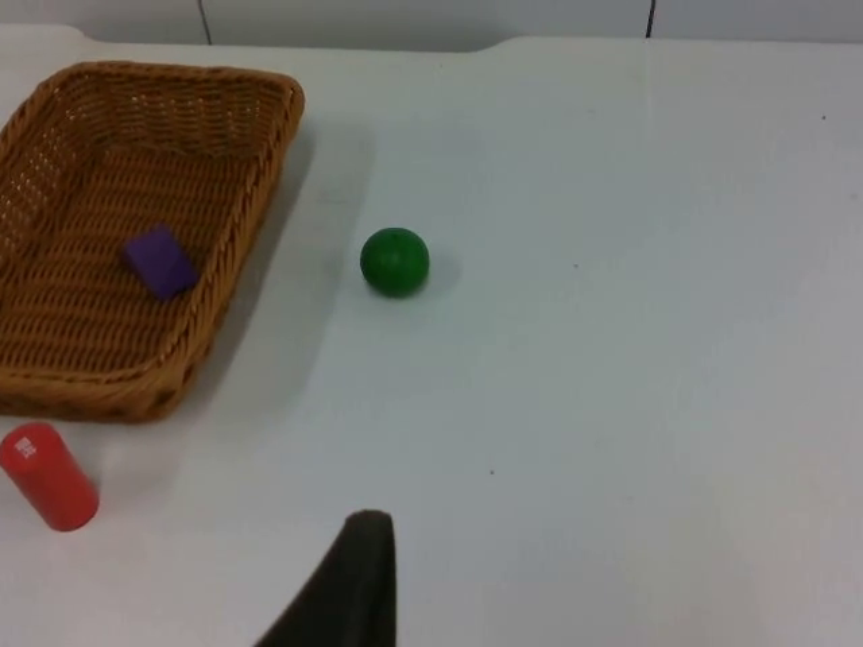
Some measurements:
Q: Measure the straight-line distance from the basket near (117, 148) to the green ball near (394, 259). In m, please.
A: They're about 0.277 meters apart.
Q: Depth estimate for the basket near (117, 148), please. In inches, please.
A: Estimated at 25.4 inches.
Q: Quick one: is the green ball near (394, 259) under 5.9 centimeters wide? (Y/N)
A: Y
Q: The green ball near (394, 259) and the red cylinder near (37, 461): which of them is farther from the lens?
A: I think the green ball.
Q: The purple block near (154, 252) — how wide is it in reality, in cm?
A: Just about 3.1 centimeters.
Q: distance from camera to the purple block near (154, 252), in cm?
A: It's 51.5 centimeters away.
